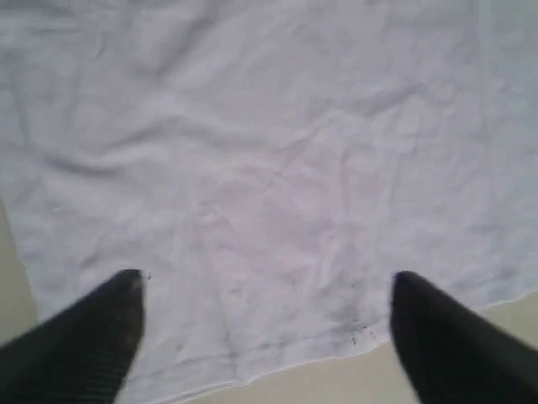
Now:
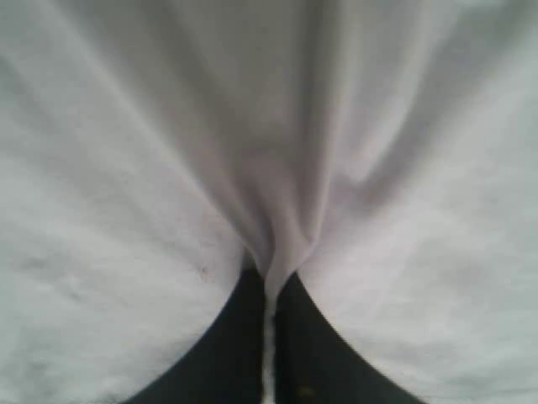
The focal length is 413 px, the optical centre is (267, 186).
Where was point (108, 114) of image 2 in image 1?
[297, 208]
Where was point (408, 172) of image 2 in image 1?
[392, 200]
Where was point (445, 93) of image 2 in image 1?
[394, 174]
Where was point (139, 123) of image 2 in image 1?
[306, 208]
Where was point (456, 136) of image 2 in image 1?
[403, 185]
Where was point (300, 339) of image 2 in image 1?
on the gripper
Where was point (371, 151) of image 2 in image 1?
[379, 197]
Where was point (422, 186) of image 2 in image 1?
[399, 204]
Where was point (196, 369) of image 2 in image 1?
on the gripper
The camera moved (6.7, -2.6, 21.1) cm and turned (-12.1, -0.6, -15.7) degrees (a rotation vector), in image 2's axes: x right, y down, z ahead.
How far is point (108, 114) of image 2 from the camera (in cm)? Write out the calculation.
Same point in image 1: (297, 208)
Lens distortion: small
Corrected for the turn = (297, 208) rotated by (12.1, 0.6, 15.7) degrees = (306, 129)
Disparity in x = 306 − 108 = 198 px
Pixels from centre = 306 − 267 = 39 px
Depth = (focal length × move right − pixels from centre × move ahead) / disparity = (413 × 6.7 − 39 × 21.1) / 198 = (2767.1 − 822.9) / 198 = 1944.2 / 198 = 9.8 cm
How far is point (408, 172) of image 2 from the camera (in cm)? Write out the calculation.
Same point in image 1: (392, 200)
Lens distortion: small
Corrected for the turn = (392, 200) rotated by (12.1, 0.6, 15.7) degrees = (401, 148)
Disparity in y = 148 − 172 = -24 px
Pixels from centre = 148 − 186 = -38 px
Depth = (focal length × move down − pixels from centre × move ahead) / disparity = (413 × (-2.6) − (-38) × 21.1) / (-24) = (-1073.8 − (-801.8)) / (-24) = -272 / (-24) = 11.3 cm
